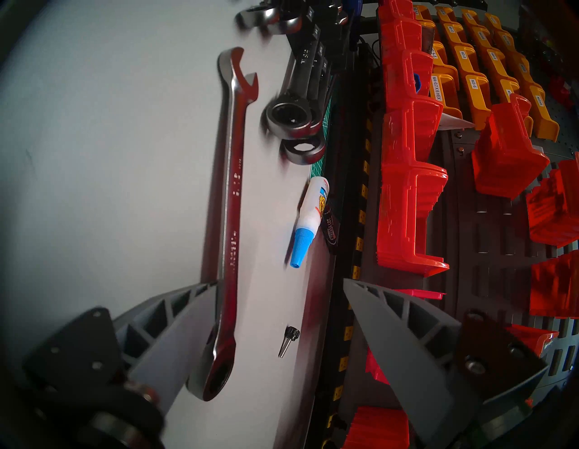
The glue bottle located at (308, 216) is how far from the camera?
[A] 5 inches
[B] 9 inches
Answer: [B]
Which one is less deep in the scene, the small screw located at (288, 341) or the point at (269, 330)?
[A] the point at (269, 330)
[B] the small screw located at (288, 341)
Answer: [A]
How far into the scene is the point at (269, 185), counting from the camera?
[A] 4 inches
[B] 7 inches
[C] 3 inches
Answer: [B]
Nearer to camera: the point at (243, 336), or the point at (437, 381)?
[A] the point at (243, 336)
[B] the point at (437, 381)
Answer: [B]
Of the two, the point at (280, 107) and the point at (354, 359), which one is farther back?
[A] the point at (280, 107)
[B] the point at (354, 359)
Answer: [B]
